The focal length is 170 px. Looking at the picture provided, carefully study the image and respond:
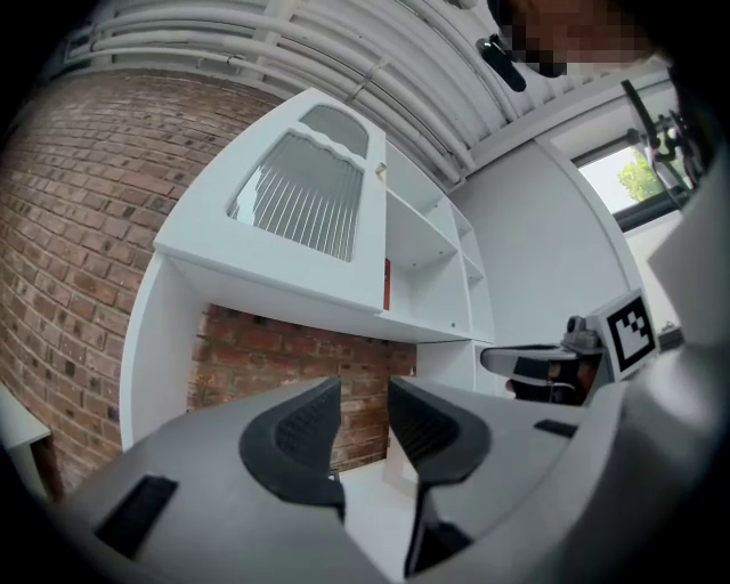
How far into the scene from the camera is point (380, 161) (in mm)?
393

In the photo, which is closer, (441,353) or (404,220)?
(404,220)

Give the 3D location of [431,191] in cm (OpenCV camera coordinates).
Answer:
(31.0, -46.1, 69.7)

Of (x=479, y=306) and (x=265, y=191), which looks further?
(x=479, y=306)

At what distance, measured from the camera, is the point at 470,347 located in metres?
0.487

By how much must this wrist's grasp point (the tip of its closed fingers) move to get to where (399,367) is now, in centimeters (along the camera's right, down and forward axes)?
(14.2, 26.9, 57.4)

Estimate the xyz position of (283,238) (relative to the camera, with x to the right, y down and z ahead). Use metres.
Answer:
(-0.099, -0.065, 0.196)

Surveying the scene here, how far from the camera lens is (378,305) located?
0.256 metres

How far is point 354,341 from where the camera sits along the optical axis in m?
0.592

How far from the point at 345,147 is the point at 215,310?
511mm

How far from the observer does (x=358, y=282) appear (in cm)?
24.6

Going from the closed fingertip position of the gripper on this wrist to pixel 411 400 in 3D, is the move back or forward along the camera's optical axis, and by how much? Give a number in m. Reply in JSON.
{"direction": "back", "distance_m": 0.034}

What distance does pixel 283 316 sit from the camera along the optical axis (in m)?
0.356

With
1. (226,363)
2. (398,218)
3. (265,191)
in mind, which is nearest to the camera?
(265,191)

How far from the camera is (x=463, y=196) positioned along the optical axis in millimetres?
1366

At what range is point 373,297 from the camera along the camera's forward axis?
25.5 cm

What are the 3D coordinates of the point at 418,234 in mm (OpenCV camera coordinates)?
(180, -191, 546)

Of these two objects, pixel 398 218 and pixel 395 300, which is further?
pixel 395 300

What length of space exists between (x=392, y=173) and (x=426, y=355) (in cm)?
74.8

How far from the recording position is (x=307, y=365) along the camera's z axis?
0.476 m

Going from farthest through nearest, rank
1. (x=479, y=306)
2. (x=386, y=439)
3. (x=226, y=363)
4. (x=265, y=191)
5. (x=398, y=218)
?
(x=479, y=306) > (x=386, y=439) > (x=398, y=218) > (x=226, y=363) > (x=265, y=191)

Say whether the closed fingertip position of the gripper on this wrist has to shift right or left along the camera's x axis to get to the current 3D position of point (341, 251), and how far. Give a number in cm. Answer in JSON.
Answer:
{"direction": "left", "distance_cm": 4.1}

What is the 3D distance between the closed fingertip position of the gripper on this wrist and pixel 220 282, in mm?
218

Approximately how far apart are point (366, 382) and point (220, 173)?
2.183 ft

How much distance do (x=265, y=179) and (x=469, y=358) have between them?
26.30 inches

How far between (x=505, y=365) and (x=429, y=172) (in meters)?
1.524

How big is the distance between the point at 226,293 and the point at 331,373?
398 mm
